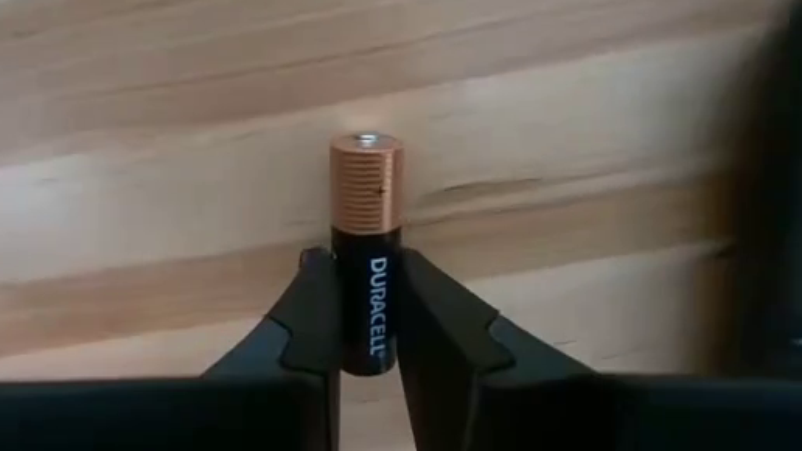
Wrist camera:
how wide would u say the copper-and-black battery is I'd say 0.5 in.
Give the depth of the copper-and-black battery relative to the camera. About 3.6 in from the camera.
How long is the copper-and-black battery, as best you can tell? 1.9 in, roughly.
